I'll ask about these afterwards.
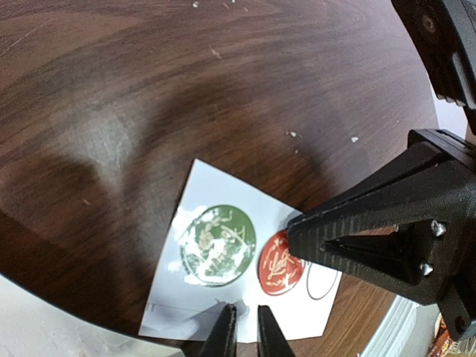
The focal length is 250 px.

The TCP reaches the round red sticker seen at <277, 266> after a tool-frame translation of fourteen millimetres right, seven millimetres up and twenty-three millimetres forward.
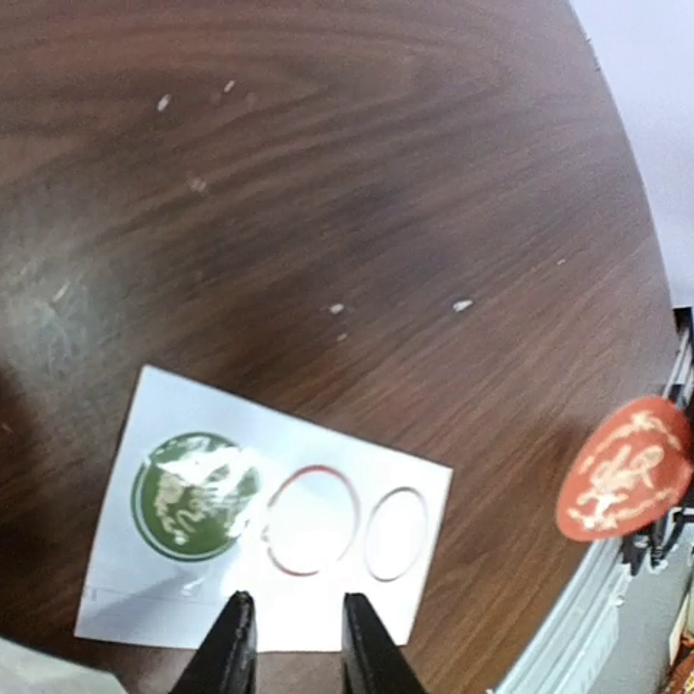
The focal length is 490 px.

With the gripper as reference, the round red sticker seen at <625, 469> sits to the right.
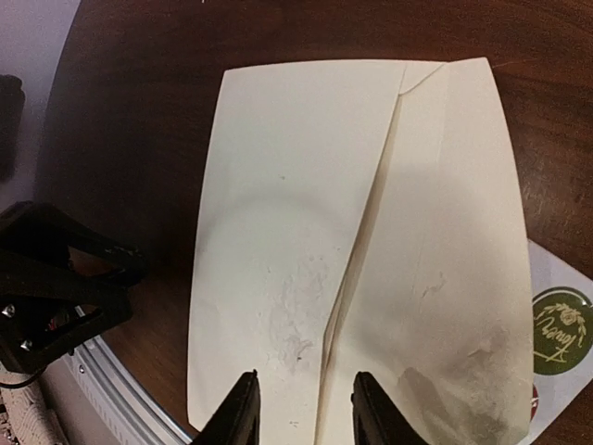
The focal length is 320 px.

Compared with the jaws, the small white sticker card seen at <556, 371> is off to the right.
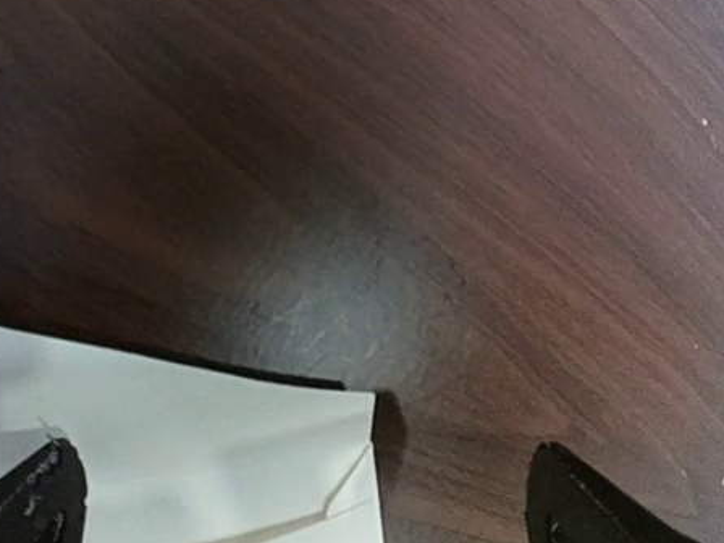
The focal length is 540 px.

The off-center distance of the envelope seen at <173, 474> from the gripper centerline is twenty-nine millimetres left.
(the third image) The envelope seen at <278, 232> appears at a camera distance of one hundred thirty-four millimetres.
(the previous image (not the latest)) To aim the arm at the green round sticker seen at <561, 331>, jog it eighty-nine millimetres right and twenty millimetres up.
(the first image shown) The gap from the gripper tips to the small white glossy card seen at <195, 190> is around fifty-five millimetres.
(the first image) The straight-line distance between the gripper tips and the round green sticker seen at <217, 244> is thirty-three millimetres.
